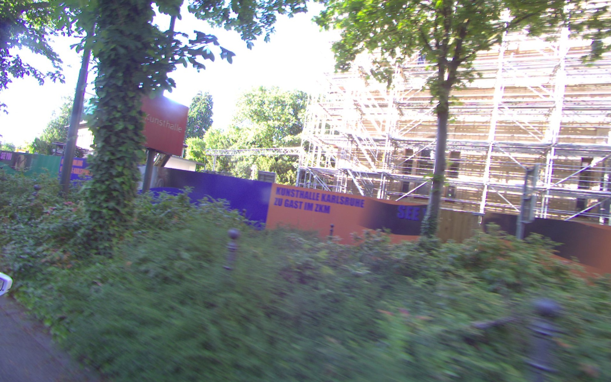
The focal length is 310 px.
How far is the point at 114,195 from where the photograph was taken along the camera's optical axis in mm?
4053

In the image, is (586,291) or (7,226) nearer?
(586,291)

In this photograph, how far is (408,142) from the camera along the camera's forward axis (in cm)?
1804

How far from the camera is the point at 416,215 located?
8.71 metres

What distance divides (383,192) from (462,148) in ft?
16.5

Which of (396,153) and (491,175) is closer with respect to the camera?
(491,175)

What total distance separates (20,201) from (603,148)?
67.8ft

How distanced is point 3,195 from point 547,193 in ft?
67.4

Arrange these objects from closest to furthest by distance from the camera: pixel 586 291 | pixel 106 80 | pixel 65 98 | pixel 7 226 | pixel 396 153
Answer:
pixel 106 80 < pixel 586 291 < pixel 7 226 < pixel 396 153 < pixel 65 98

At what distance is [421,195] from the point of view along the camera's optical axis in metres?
19.8

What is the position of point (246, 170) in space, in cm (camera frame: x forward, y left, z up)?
(4575, 879, 406)

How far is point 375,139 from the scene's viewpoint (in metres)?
18.5

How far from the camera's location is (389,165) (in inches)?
719

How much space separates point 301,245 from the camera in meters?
6.55

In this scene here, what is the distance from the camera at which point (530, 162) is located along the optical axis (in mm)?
17047

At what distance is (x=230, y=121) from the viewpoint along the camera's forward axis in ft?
169

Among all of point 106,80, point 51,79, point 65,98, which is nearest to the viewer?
point 106,80

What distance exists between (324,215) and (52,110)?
7553 cm

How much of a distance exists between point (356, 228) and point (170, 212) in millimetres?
5172

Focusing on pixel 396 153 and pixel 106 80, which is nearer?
pixel 106 80

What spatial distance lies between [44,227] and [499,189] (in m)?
19.0

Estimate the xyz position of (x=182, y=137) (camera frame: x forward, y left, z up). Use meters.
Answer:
(8.99, 3.57, 1.71)

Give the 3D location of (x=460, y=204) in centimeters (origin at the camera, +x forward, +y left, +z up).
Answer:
(1830, -892, -26)
